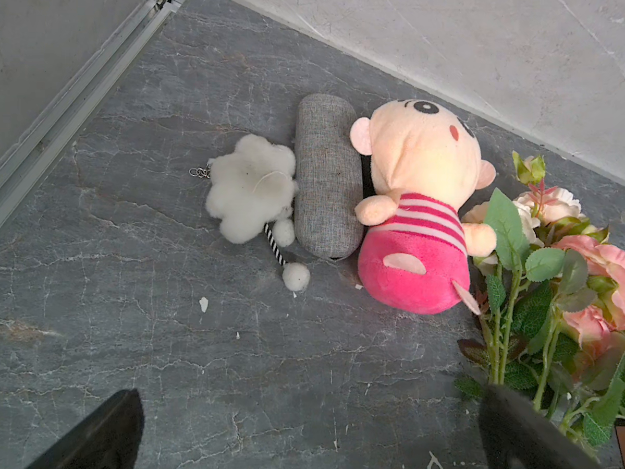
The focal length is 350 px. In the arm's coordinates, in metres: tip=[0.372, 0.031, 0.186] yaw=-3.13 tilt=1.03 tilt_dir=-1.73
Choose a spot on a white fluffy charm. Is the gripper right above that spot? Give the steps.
White fluffy charm: pixel (249, 186)
Where the gripper would land: (241, 427)
Error right in the image ≈ -0.014 m (as if seen from straight overhead; perspective puts the point's pixel right of the landing spot)
Error up in the image ≈ 0.158 m
Image right, in the arm's axes = (cos(yaw), sin(yaw)) = (cos(-3.13), sin(-3.13)) = (-1.000, -0.012)
Image up, in the arm's axes = (-sin(yaw), cos(yaw)) = (0.012, -1.000)
Move = error right * image right + error up * image up = -0.014 * (-1.000, -0.012) + 0.158 * (0.012, -1.000) = (0.016, -0.158) m
Goal = tip + move = (0.372, 0.031) + (0.016, -0.158) = (0.388, -0.127) m
Distance to move = sqrt(0.016^2 + (-0.158)^2) = 0.159 m
Lined up (within 0.02 m)? 0.159 >= 0.02, so no
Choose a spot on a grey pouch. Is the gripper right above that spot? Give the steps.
Grey pouch: pixel (326, 176)
Where the gripper would land: (241, 427)
Error right in the image ≈ 0.051 m
Error up in the image ≈ 0.178 m
Image right, in the arm's axes = (cos(yaw), sin(yaw)) = (cos(-3.13), sin(-3.13)) = (-1.000, -0.012)
Image up, in the arm's axes = (-sin(yaw), cos(yaw)) = (0.012, -1.000)
Move = error right * image right + error up * image up = 0.051 * (-1.000, -0.012) + 0.178 * (0.012, -1.000) = (-0.049, -0.179) m
Goal = tip + move = (0.372, 0.031) + (-0.049, -0.179) = (0.323, -0.148) m
Distance to move = sqrt((-0.049)^2 + (-0.179)^2) = 0.186 m
Lined up (within 0.02 m)? 0.186 >= 0.02, so no
